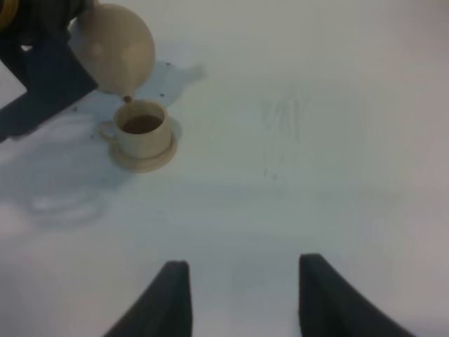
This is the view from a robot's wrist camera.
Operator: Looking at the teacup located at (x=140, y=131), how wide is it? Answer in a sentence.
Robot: The breadth of the teacup located at (x=140, y=131) is about 2.4 inches.
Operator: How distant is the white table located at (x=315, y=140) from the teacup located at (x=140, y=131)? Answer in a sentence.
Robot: As the crow flies, the teacup located at (x=140, y=131) to the white table located at (x=315, y=140) is 7.5 inches.
